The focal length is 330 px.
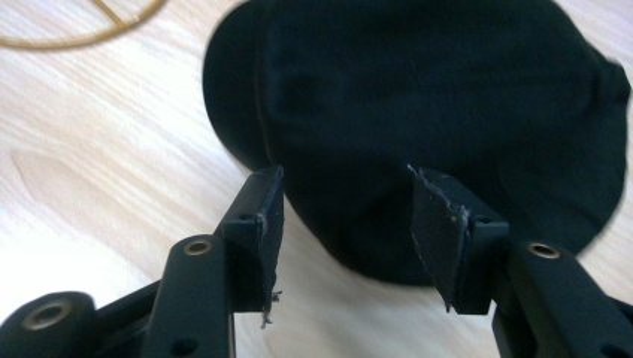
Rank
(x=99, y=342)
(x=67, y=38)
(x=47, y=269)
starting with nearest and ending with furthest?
(x=99, y=342) < (x=47, y=269) < (x=67, y=38)

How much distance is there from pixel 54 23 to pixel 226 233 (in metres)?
0.246

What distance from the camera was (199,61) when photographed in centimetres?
22.6

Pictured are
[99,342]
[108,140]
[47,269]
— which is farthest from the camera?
[108,140]

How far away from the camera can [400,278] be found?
0.581ft

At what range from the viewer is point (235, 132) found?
0.202 meters

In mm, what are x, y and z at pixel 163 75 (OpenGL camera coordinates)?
(-102, 71, -217)

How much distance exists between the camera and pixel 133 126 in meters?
0.200

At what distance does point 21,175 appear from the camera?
0.178 meters

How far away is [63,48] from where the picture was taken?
21.3 centimetres

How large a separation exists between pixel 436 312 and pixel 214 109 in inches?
7.19

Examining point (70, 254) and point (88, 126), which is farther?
point (88, 126)

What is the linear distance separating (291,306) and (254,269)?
0.109 m

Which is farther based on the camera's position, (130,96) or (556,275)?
(130,96)

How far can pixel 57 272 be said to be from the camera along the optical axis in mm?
163

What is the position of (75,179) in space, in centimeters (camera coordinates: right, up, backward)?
(-13.6, 0.0, -18.2)

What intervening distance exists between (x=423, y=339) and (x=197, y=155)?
169mm

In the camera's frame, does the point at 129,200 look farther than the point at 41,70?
No

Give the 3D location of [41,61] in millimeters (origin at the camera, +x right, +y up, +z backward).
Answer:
(-176, 76, -207)

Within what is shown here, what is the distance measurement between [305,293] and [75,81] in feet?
0.643

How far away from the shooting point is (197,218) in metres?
0.184

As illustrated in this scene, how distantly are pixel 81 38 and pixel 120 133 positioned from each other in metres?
0.082

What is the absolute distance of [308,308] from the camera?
0.175m
